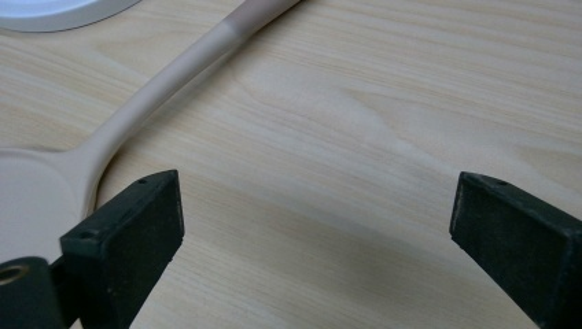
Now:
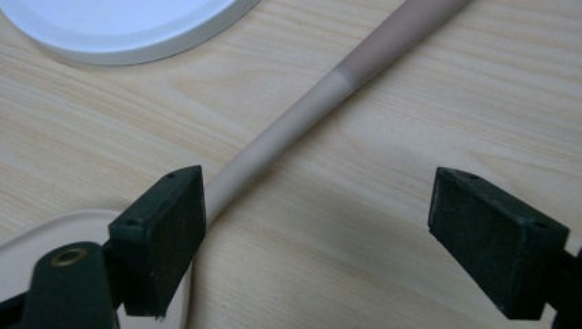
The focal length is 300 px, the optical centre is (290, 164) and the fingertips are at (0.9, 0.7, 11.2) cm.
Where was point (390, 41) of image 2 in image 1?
out of view
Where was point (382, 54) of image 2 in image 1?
[267, 8]
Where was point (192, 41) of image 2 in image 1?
[113, 8]
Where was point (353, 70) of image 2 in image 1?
[239, 22]
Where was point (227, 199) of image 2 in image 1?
[121, 137]
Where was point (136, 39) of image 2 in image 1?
[59, 5]
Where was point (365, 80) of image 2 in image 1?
[252, 31]
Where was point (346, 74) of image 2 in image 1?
[233, 25]
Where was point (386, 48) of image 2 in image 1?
[270, 4]
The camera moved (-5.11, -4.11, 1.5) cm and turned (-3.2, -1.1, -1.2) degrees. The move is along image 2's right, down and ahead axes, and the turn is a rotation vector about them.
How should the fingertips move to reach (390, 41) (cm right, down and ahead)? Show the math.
In image 1: out of view, so can't triangulate
Depth by eye ≈ 14.3 cm
Right of the camera = (x − centre x) × depth / focal length = (390 − 290) × 14.3 / 300 = 4.8 cm
Down from the camera = (y − centre y) × depth / focal length = (41 − 164) × 14.3 / 300 = -5.9 cm
Offset = (right, down, depth) − fingertips = (4.8, -5.9, 14.3) − (0.9, 0.7, 11.2) = (3.9, -6.6, 3.1) cm
Would closing now pinch that exact spot? no
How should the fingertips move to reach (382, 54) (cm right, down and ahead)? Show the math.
In image 1: (267, 8)
Lens distortion: small
Without the rotation = (267, 8) rotated by (3.2, 1.1, 1.2) degrees = (276, -14)
Parallax in x = 276 − 382 = -106 px
Pixels from centre = 276 − 290 = -14 px
Depth = (focal length × move right − pixels from centre × move ahead) / parallax = (300 × (-5.11) − (-14) × 1.5) / (-106) = (-1533 − (-21)) / (-106) = -1512 / (-106) = 14.3 cm
Right of the camera = (x − centre x) × depth / focal length = (382 − 290) × 14.3 / 300 = 4.4 cm
Down from the camera = (y − centre y) × depth / focal length = (54 − 164) × 14.3 / 300 = -5.2 cm
Offset = (right, down, depth) − fingertips = (4.4, -5.2, 14.3) − (0.9, 0.7, 11.2) = (3.5, -5.9, 3.1) cm
Would closing now pinch that exact spot? no
